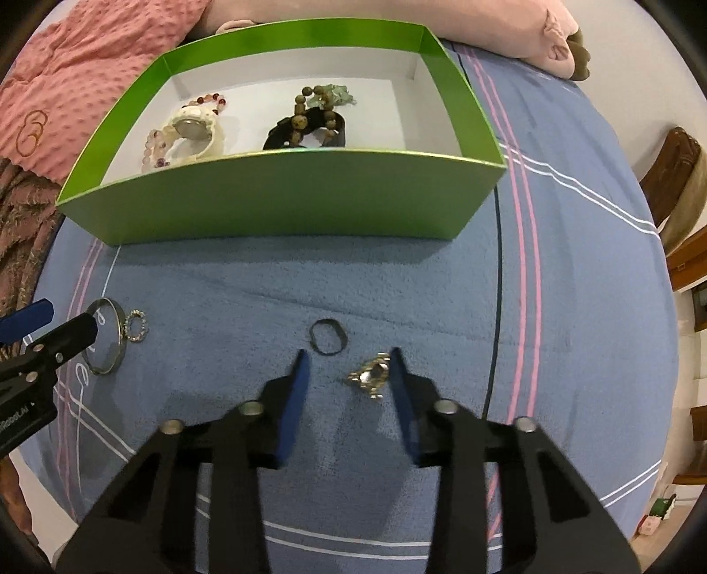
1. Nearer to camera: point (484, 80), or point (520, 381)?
Point (520, 381), by the look of it.
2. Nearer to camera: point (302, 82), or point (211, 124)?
Point (211, 124), by the look of it.
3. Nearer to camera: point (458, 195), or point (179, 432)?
Point (179, 432), by the look of it.
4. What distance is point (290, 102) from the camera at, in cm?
That's 20.6 cm.
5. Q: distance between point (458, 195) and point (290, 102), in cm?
approx 18.7 cm
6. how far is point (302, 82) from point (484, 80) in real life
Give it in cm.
~23.1 cm
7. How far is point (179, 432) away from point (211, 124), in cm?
Roughly 20.8 cm.
